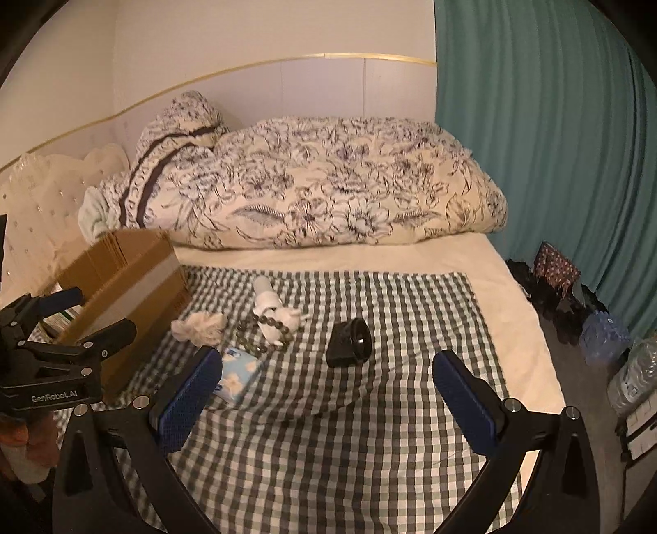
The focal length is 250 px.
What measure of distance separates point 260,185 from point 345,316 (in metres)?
0.354

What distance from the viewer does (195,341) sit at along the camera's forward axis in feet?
1.154

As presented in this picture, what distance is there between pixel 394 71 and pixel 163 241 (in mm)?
1140

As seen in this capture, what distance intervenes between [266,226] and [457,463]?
1.780 ft

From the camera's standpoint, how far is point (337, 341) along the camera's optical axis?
337 mm

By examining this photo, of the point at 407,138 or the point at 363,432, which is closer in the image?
the point at 363,432

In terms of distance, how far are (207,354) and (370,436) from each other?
0.761ft

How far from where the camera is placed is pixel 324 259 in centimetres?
54.0

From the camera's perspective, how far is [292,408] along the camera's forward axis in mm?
273

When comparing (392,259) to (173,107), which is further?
(173,107)

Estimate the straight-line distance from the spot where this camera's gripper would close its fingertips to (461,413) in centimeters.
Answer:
7.4

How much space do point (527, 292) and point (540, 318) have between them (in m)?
0.191

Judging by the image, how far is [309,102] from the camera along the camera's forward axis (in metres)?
0.993

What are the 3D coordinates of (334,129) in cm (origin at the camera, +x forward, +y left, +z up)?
(67.8, -1.9, 44.4)

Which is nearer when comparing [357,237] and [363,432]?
[363,432]

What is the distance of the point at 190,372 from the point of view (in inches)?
3.27

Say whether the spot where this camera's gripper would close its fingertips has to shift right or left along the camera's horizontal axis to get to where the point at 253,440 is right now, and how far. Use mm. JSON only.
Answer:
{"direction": "left", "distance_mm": 88}

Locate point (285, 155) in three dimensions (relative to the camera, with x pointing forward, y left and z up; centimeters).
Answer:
(64.0, 11.8, 33.3)

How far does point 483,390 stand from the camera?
74 millimetres

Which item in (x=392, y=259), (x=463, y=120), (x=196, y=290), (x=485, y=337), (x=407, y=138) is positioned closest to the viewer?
(x=485, y=337)

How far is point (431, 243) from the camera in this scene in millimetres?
566

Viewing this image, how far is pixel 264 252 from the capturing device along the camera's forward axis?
0.572 metres

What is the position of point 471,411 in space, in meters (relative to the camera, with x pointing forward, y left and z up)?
(0.072, -0.052, -0.049)

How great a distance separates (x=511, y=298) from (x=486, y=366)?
7.68 inches

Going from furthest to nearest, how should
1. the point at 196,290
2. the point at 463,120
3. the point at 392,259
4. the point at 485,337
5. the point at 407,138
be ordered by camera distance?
the point at 463,120
the point at 407,138
the point at 392,259
the point at 196,290
the point at 485,337

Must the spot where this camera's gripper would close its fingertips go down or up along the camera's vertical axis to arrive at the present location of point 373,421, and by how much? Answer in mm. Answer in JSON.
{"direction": "down", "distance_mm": 134}

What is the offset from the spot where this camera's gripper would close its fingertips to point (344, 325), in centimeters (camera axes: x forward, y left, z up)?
(22.4, -2.2, -3.2)
